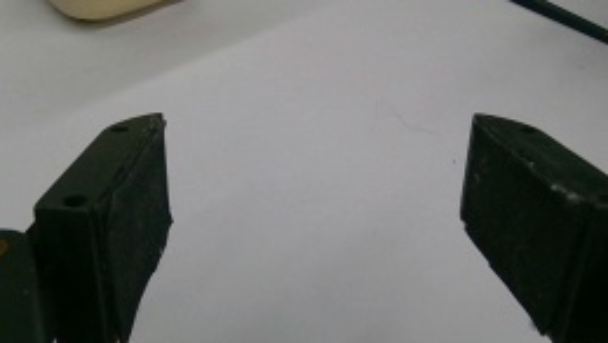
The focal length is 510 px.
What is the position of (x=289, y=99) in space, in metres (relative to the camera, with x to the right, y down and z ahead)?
(-0.007, -0.033, 0.236)

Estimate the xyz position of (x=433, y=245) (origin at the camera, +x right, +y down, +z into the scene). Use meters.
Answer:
(0.047, 0.027, 0.189)

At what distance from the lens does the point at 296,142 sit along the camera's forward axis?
0.712ft

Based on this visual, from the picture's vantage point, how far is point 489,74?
10.52 inches

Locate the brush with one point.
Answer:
[548, 10]

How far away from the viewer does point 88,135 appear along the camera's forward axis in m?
0.206

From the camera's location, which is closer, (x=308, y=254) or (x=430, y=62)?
(x=308, y=254)

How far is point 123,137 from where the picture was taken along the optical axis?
93mm

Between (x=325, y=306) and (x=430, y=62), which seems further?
(x=430, y=62)

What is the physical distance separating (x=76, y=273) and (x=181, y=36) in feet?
0.686

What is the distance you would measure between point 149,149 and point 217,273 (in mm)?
87

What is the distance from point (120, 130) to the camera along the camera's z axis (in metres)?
0.098

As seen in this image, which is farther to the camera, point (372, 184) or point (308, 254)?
point (372, 184)

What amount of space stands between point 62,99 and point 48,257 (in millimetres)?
168

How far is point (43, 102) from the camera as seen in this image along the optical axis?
21.6 centimetres

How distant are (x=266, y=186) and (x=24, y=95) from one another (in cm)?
11.7

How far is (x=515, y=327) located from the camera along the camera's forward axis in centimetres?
17.1

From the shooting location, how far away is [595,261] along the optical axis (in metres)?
0.076
